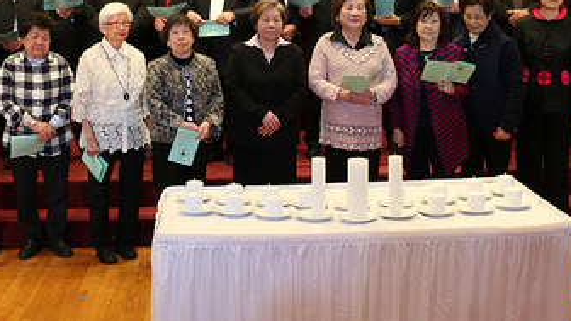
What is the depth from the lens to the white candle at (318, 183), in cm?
296.3
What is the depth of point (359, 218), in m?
2.937
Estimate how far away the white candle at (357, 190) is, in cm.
293.6
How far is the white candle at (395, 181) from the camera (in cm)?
298.8
